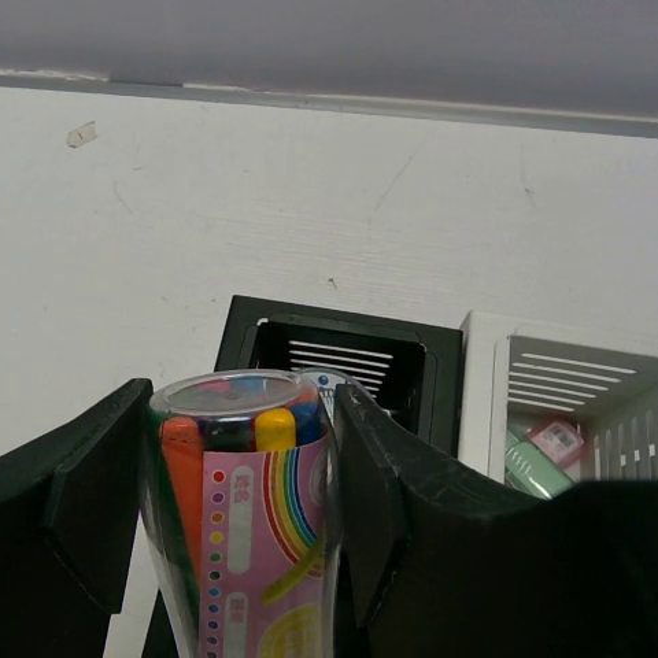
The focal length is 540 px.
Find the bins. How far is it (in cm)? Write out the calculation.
Pixel: (342, 329)
Opposite edges: (222, 335), (460, 394)
Span in the image = sqrt((460 - 222)^2 + (394 - 335)^2) = 245 px
Real span: about 10.8 cm
Depth = focal length * real span / span in the image = 540 * 10.8 / 245 = 23.8 cm
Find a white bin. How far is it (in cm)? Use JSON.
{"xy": [479, 398], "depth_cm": 22.7}
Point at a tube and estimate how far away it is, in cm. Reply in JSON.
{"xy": [532, 473], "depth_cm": 28.5}
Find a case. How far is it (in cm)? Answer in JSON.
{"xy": [241, 550], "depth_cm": 11.3}
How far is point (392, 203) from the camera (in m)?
0.42
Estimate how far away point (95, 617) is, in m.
0.10
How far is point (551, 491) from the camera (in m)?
0.28
